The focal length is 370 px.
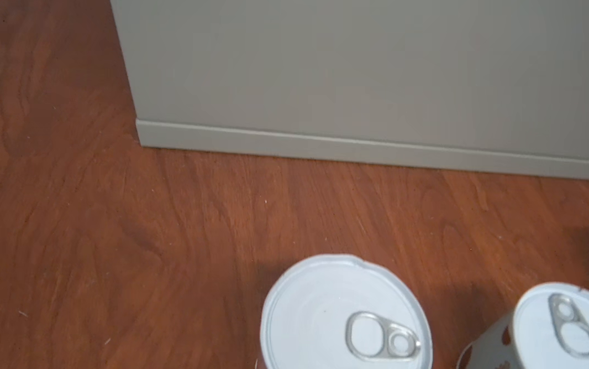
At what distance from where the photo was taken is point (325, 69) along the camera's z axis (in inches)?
10.60

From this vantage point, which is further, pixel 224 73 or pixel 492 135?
pixel 492 135

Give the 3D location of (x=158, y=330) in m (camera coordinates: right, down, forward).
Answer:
(-0.075, 0.076, 0.203)

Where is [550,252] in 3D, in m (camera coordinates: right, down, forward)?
(0.207, 0.051, 0.280)

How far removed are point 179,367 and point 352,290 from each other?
0.102 metres

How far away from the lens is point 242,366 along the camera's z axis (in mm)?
194

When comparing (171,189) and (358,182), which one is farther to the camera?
(358,182)

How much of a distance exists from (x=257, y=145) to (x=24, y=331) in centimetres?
18.4

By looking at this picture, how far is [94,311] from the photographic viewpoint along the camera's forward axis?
20.8 cm

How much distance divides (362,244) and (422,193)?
0.264ft

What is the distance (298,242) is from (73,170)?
6.38 inches

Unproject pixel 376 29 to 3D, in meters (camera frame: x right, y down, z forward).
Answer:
(0.053, -0.089, 0.253)

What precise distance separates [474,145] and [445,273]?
4.75 inches

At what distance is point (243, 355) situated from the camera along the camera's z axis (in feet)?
0.650

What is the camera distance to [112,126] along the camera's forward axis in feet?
1.020

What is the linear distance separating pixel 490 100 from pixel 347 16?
131 millimetres

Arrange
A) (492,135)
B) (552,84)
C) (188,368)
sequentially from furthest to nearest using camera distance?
1. (492,135)
2. (552,84)
3. (188,368)

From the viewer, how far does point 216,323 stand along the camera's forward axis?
0.689 ft

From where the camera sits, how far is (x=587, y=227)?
30.6cm

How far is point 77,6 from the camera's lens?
1.387ft

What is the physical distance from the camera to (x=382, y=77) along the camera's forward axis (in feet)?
0.902

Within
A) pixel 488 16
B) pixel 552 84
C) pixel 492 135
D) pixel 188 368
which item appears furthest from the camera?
pixel 492 135

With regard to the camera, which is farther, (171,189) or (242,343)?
(171,189)
